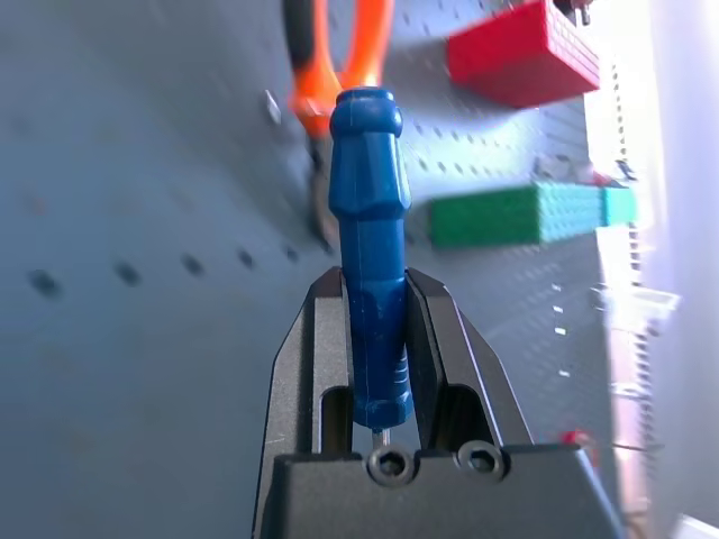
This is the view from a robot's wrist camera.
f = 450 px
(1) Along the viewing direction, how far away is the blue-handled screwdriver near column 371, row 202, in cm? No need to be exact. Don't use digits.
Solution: Eleven centimetres.
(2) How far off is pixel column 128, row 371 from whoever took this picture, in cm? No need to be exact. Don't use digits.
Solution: Seventeen centimetres.
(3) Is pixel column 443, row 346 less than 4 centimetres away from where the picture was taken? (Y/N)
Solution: N.
